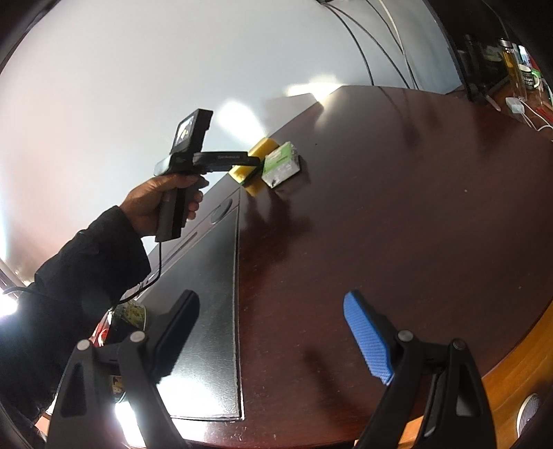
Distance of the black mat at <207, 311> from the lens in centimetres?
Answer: 19.7
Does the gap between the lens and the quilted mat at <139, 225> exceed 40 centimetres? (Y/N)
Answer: Can't see any quilted mat
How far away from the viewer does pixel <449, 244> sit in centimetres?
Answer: 8.5
